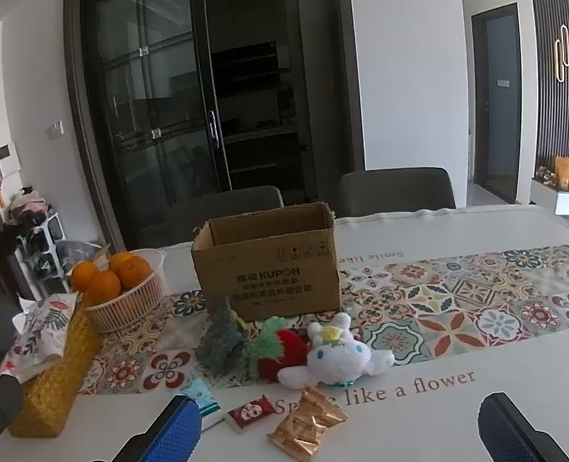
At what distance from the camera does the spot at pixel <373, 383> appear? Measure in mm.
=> 406
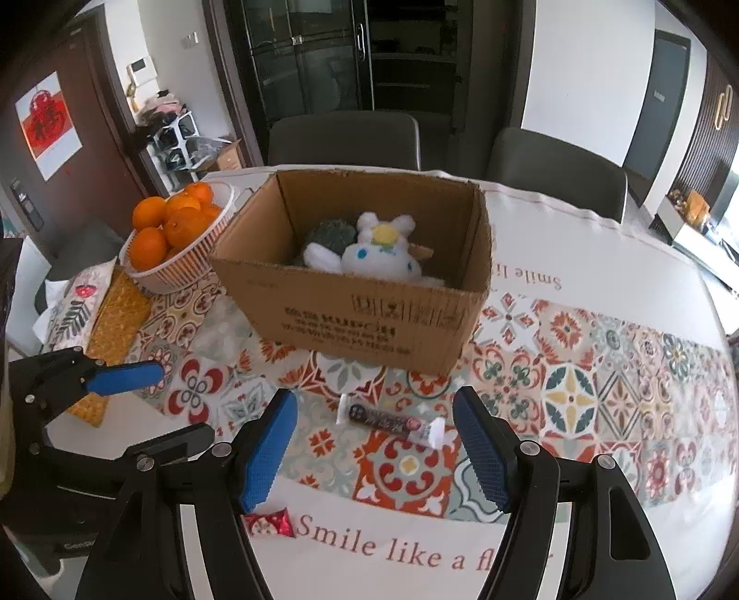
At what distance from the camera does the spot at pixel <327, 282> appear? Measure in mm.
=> 202
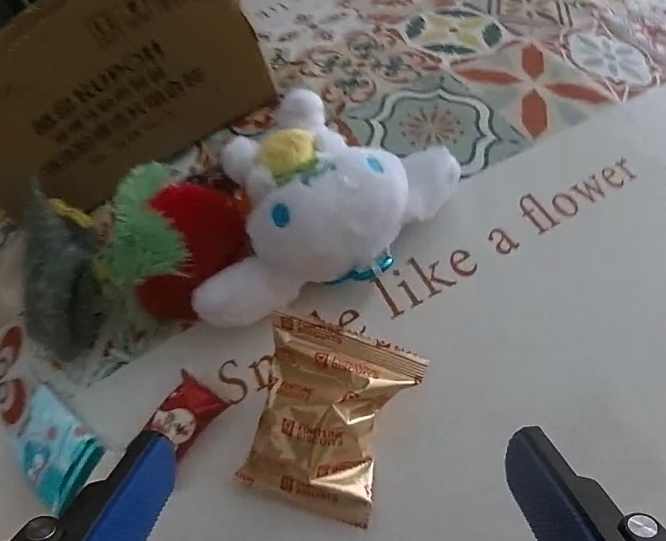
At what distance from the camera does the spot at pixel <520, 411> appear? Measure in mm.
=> 183
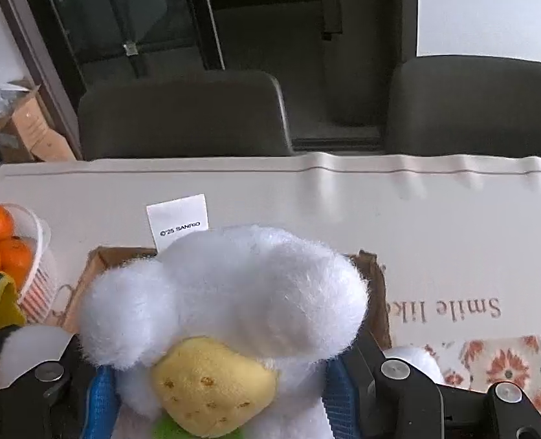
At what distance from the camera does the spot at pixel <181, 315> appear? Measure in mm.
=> 82
